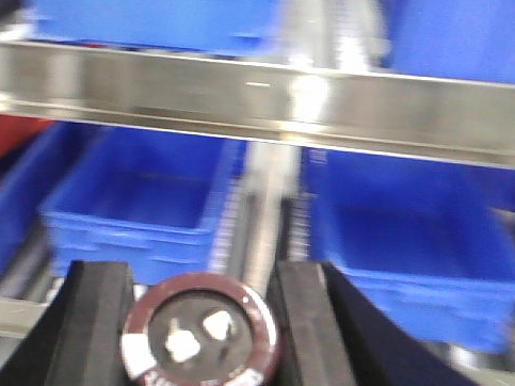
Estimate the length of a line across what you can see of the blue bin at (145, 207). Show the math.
Actual size ≈ 34.9 cm
Edges: (49, 196), (222, 216)
Size in the image = √((222 - 49)² + (216 - 196)²) = 174 px
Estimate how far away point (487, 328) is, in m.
0.958
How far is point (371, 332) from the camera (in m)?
0.089
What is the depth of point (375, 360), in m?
0.081
